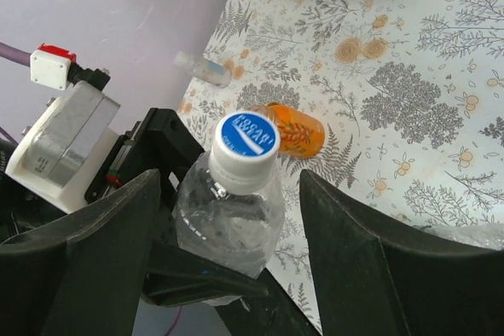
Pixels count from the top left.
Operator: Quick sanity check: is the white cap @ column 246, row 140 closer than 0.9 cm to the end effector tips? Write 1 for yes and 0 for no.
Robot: 0
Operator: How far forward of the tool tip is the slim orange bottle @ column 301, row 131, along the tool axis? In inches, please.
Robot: 8.1 in
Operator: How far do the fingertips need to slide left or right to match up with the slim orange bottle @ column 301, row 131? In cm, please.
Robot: right 9.1 cm
